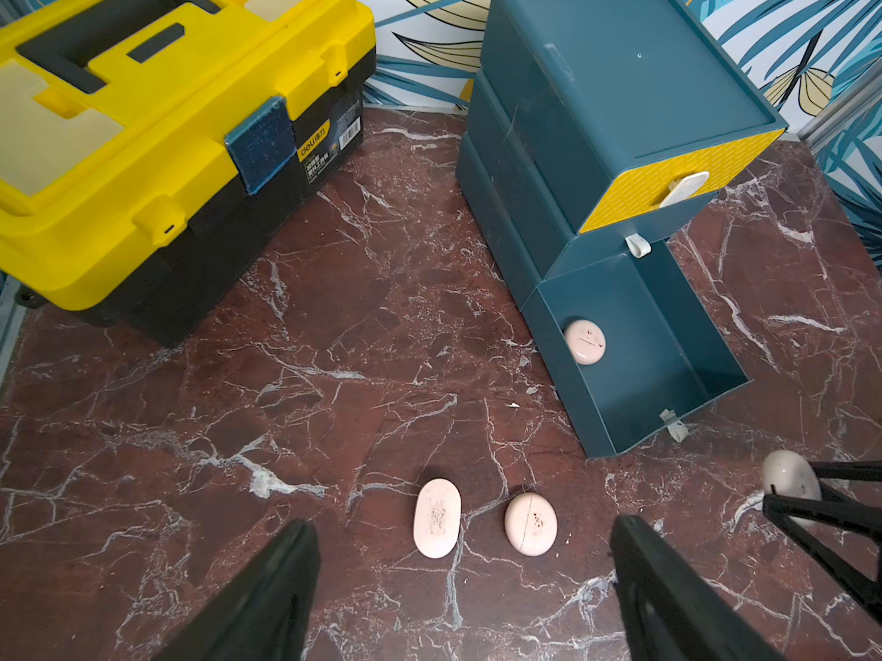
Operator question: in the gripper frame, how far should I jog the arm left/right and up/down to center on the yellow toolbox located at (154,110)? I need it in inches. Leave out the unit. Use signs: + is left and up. [+8.5, +3.3]
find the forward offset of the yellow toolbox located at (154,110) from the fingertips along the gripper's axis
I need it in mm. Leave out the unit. 237
